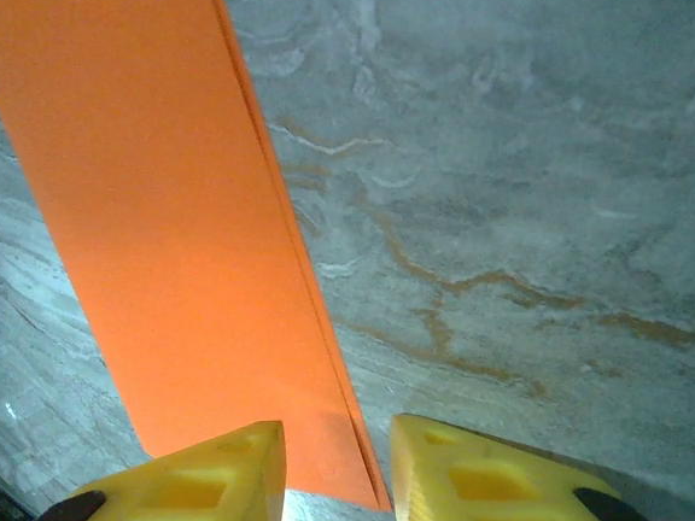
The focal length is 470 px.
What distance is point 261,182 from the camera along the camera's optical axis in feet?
0.290

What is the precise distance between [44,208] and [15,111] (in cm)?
2.9

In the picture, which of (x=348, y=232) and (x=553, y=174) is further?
(x=348, y=232)

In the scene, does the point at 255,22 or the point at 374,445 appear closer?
the point at 255,22

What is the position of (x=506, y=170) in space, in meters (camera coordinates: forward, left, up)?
(0.063, -0.021, 0.012)

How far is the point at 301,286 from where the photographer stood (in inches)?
3.67

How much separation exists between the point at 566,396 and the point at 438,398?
0.022 meters

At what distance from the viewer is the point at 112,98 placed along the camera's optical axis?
104mm

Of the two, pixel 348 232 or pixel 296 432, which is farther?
pixel 296 432

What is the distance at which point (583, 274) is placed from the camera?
6.3 centimetres

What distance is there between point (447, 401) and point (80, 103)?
108 mm

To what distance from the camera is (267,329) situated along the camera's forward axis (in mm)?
105

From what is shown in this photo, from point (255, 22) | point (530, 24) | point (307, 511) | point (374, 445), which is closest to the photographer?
point (530, 24)

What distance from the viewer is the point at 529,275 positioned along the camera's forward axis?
0.219ft

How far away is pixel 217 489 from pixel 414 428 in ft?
0.113

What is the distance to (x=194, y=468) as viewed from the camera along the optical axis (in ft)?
0.231

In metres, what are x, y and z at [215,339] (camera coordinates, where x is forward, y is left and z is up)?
(0.118, 0.033, -0.020)

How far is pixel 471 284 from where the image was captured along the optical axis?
0.237 ft

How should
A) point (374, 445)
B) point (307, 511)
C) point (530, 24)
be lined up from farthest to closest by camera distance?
point (307, 511)
point (374, 445)
point (530, 24)

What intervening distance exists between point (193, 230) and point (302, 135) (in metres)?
0.040

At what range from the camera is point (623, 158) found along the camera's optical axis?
55 mm

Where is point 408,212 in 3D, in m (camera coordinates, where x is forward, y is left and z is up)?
(0.074, -0.009, 0.007)
